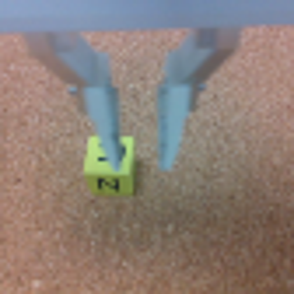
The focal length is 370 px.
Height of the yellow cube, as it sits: 4 centimeters
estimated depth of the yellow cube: 28 centimeters
